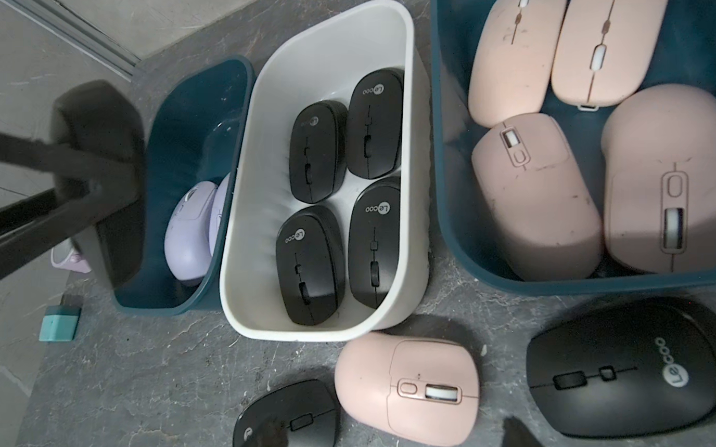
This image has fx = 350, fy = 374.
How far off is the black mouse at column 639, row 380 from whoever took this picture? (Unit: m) Its depth is about 0.151 metres.
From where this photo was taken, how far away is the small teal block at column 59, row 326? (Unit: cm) I'd say 51.9 centimetres.
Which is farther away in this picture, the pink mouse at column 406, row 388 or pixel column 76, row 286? The farther one is pixel column 76, row 286.
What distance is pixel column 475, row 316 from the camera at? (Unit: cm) The camera is 23.1 centimetres from pixel column 475, row 316.
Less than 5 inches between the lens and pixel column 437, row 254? No
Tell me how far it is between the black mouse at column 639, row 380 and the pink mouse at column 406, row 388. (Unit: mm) Around 121 millimetres.
